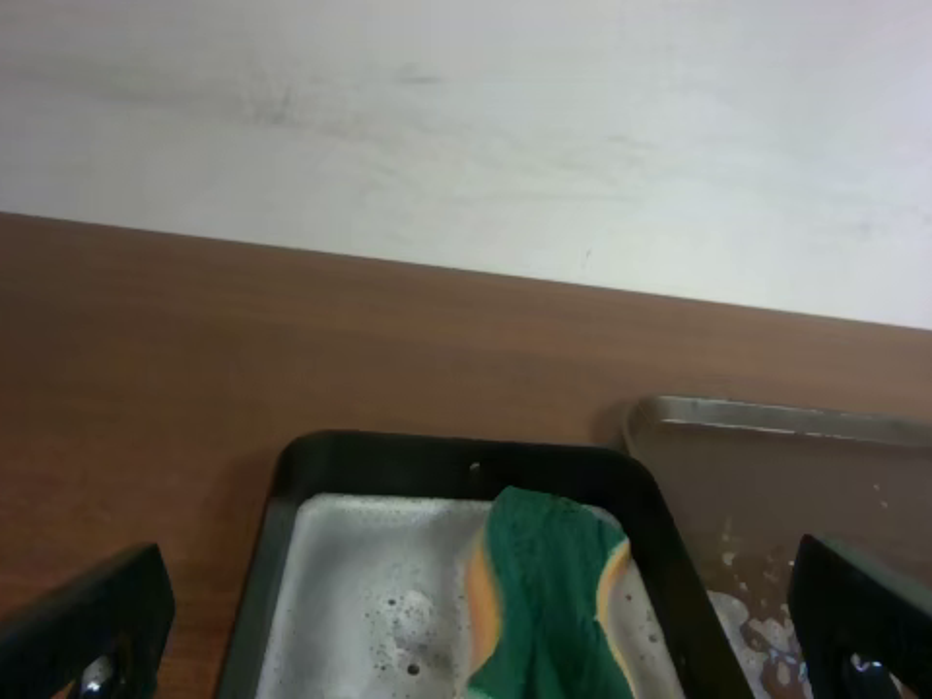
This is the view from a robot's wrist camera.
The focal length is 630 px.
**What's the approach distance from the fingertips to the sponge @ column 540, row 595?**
Around 120 millimetres.

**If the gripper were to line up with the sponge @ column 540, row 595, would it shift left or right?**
Right.

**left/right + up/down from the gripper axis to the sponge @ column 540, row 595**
Right by 23 millimetres / down by 135 millimetres.

